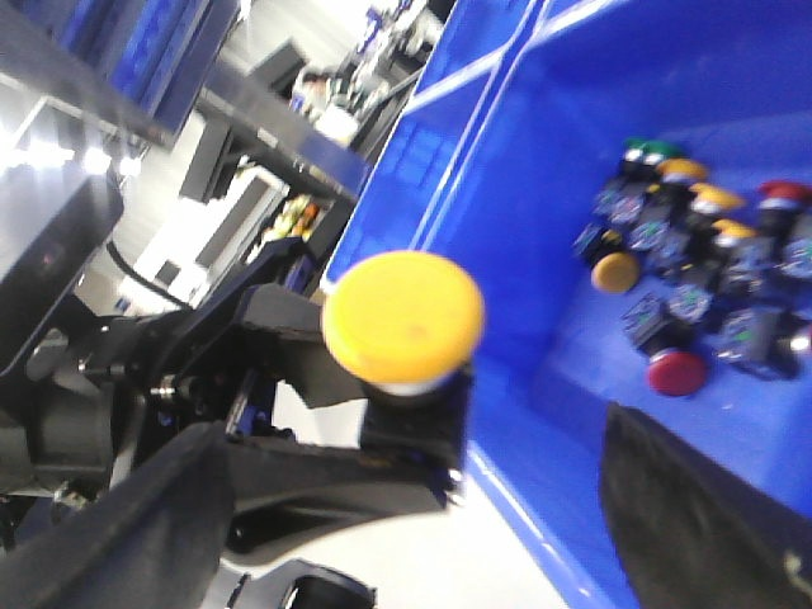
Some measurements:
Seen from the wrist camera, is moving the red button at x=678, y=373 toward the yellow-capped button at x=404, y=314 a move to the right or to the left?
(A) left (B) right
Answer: (A) left
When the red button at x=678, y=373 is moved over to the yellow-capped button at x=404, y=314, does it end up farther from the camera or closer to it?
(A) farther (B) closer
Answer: (B) closer
